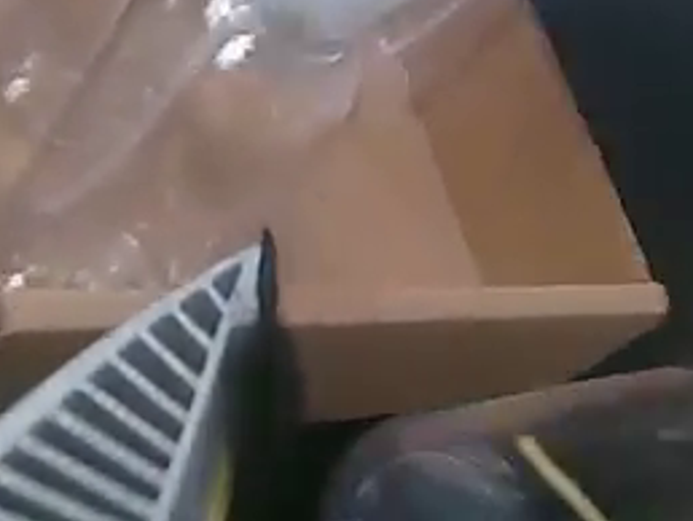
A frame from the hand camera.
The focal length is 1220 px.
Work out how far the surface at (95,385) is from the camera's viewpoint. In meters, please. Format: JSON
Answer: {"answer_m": 0.107}
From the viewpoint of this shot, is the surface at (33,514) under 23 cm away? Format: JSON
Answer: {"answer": true}
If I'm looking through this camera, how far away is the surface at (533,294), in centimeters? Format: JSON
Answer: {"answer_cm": 28.4}
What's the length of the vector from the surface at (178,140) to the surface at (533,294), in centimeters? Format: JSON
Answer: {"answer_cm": 9.8}
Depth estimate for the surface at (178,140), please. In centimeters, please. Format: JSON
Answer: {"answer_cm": 22.8}
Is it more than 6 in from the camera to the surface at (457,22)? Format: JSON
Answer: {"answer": true}
